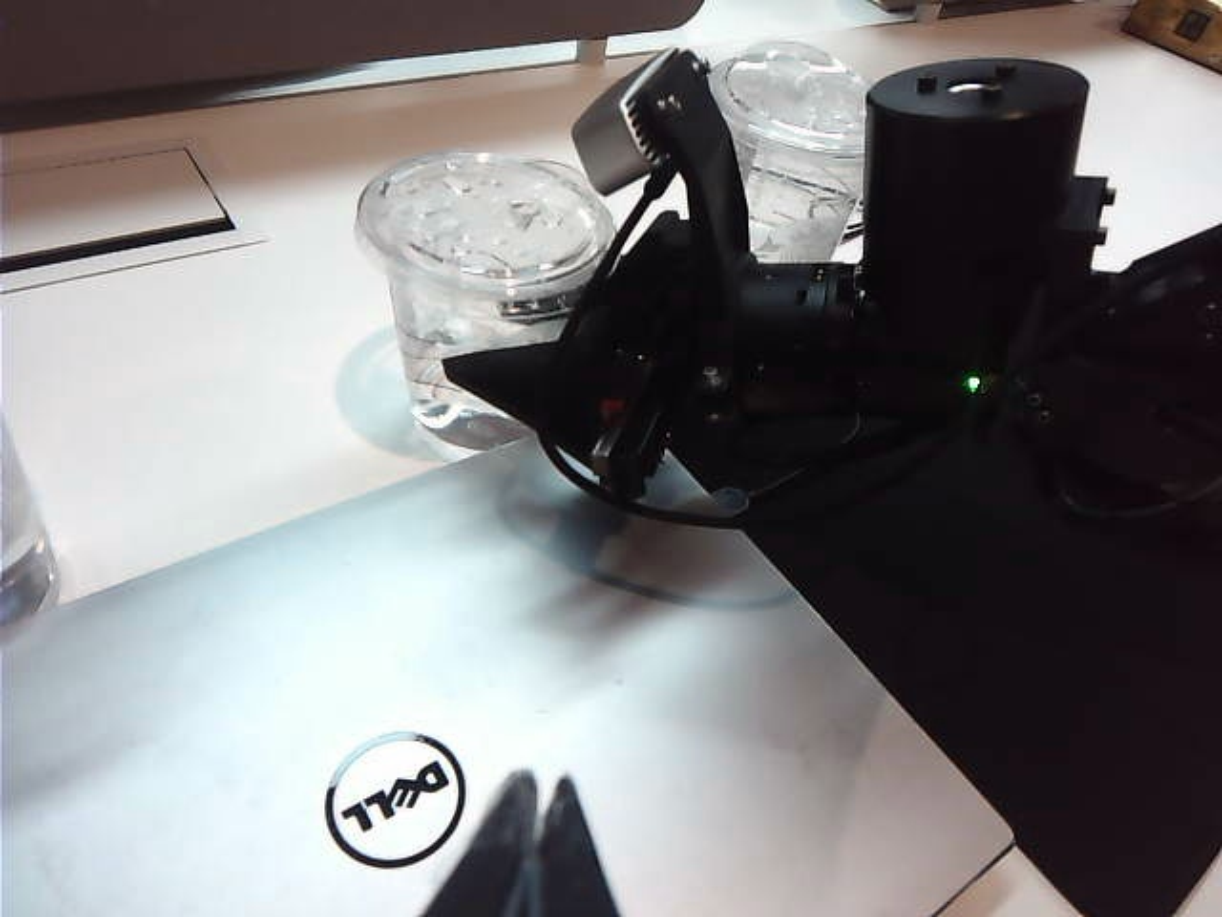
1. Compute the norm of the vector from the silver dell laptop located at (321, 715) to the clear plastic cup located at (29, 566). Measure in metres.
0.115 m or so.
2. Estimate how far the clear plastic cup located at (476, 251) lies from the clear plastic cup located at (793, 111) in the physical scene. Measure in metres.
They're about 0.174 m apart.
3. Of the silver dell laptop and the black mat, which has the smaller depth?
The silver dell laptop is closest.
